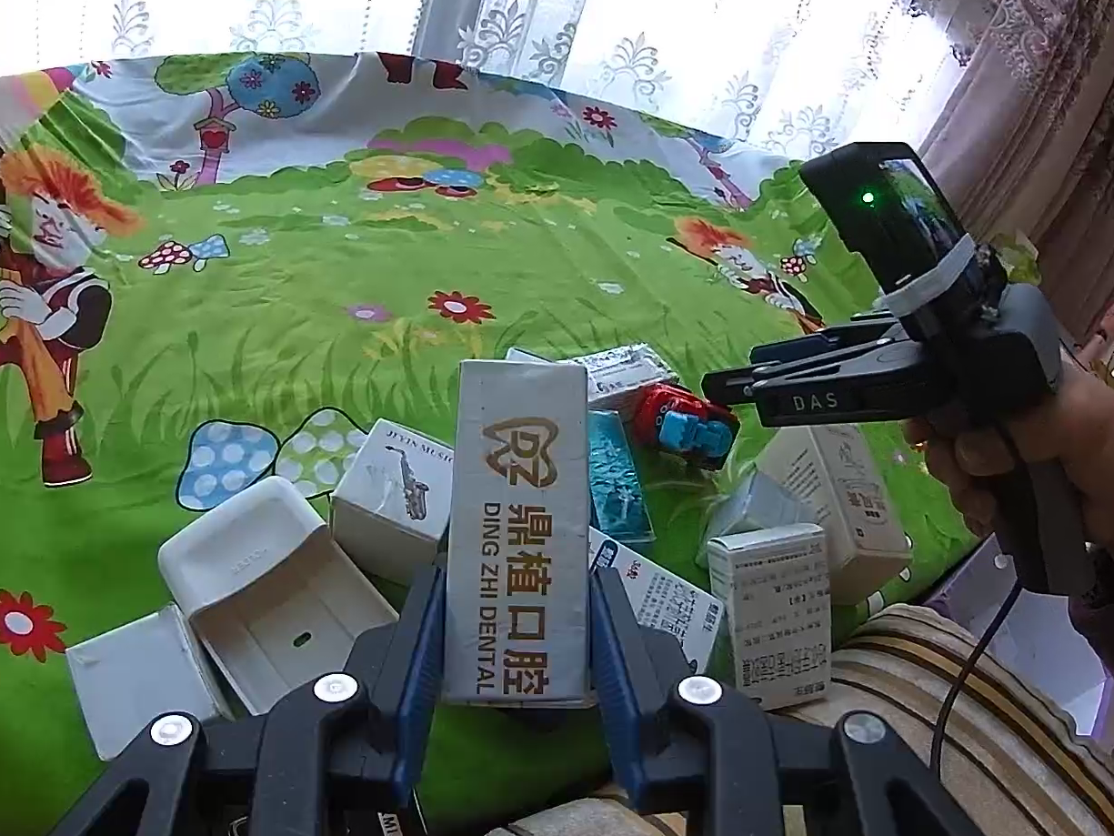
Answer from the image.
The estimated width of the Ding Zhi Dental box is three centimetres.
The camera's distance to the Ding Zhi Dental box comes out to twelve centimetres.
